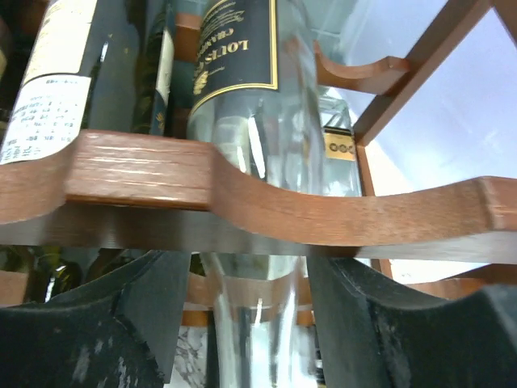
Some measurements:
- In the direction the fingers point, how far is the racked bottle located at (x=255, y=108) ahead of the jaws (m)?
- Approx. 0.050 m.
